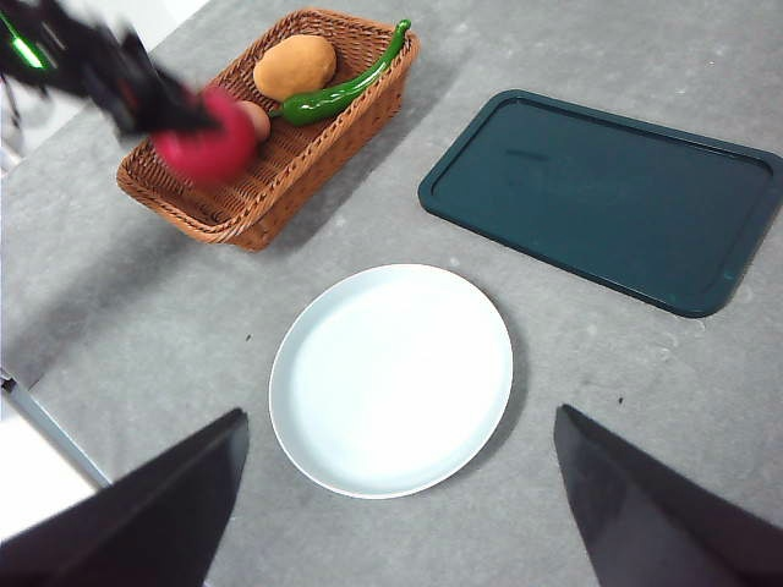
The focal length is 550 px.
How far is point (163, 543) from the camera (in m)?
0.09
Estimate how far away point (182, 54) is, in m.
0.77
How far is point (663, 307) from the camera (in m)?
0.39
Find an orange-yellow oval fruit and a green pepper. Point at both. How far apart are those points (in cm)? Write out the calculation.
Orange-yellow oval fruit: at (294, 67), depth: about 57.5 cm
Green pepper: at (346, 83), depth: about 55.7 cm
Gap across the image: about 6.1 cm
Depth gap = 57.5 - 55.7 = 1.8 cm
Straight-line distance = sqrt(gap across the image^2 + depth gap^2) = sqrt(6.1^2 + 1.8^2) = 6.4 cm
